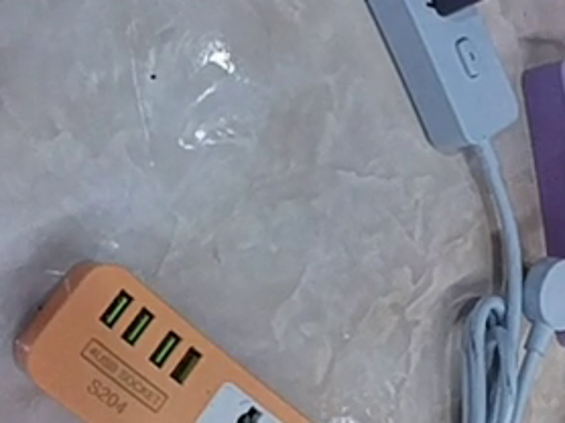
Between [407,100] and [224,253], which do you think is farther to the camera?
[407,100]

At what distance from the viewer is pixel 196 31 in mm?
290

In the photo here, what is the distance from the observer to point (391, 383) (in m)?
0.319

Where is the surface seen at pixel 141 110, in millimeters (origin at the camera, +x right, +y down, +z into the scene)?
(-55, -39, 275)

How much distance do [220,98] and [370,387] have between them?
14.2cm

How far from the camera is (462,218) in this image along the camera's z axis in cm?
35.0

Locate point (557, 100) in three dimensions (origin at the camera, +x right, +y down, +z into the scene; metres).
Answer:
(0.146, -0.059, 0.361)

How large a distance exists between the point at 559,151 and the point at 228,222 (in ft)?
0.621

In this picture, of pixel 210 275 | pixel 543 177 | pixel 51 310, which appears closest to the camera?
pixel 51 310

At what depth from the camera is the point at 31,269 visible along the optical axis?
0.815 ft

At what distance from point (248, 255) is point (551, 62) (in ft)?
0.754

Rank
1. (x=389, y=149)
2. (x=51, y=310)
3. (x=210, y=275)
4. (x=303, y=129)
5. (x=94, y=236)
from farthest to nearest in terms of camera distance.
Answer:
(x=389, y=149) → (x=303, y=129) → (x=210, y=275) → (x=94, y=236) → (x=51, y=310)

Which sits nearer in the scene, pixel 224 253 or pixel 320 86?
pixel 224 253

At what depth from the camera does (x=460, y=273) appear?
0.346 m

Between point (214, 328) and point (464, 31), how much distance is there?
0.587ft

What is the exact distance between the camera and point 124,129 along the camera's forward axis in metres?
0.271

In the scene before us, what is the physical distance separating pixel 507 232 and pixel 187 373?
181mm

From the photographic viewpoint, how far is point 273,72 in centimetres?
30.6

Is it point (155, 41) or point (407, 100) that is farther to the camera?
point (407, 100)

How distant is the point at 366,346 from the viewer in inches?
12.41

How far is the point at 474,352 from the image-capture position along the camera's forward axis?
318 millimetres

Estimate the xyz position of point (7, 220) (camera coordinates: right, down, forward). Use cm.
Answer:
(-9.9, 0.3, 24.6)

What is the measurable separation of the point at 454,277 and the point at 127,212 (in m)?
0.165
